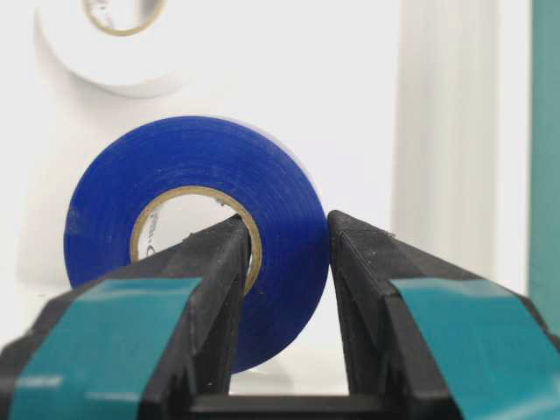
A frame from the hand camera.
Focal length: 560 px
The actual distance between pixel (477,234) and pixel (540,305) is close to 4.6 centimeters.
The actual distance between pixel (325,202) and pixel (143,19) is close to 11.1 centimeters.
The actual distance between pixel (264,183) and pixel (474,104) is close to 10.2 centimeters.
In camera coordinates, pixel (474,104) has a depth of 19.3 centimeters.
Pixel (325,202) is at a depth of 22.1 centimeters.
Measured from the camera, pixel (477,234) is 18.7 centimeters away.
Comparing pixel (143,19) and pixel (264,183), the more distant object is pixel (143,19).
